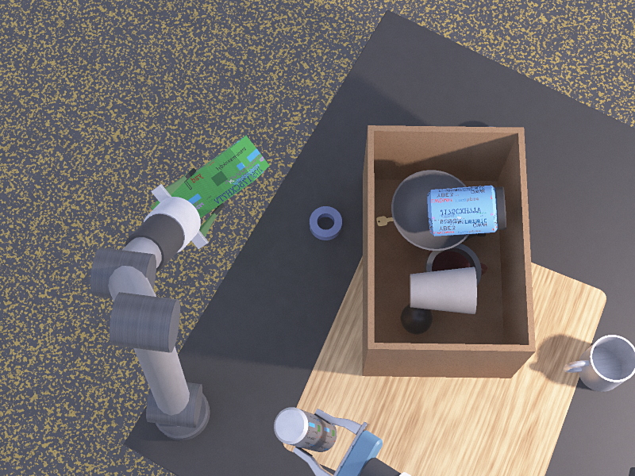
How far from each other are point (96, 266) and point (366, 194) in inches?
20.01

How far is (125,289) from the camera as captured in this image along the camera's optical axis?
140.7 centimetres

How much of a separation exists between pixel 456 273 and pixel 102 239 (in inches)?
54.01

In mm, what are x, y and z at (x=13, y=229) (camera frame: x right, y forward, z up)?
(-818, 2799, 22)

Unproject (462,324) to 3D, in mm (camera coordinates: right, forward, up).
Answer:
(258, 1847, -153)

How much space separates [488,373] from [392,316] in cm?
19.7

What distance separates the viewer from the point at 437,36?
2035mm

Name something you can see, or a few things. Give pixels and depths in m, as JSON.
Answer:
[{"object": "jar", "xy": [467, 210], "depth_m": 1.681}, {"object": "ball", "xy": [416, 320], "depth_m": 1.793}]

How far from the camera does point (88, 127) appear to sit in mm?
2895

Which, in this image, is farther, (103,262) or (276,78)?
(276,78)

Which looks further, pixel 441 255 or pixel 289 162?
pixel 289 162

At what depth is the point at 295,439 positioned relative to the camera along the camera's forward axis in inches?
58.36

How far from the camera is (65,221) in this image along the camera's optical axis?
2806 millimetres

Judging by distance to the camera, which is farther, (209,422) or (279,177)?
(279,177)

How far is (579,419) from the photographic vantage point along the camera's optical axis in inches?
70.74

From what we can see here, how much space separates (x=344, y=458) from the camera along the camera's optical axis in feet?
4.963

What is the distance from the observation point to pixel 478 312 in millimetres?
1853

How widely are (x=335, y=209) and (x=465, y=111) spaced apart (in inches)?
12.80
